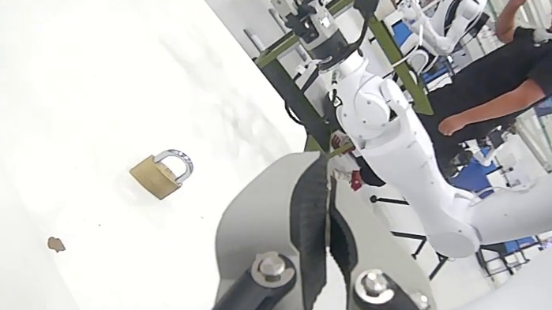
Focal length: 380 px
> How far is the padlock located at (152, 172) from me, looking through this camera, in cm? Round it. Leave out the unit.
39
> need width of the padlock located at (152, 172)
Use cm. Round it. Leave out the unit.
4
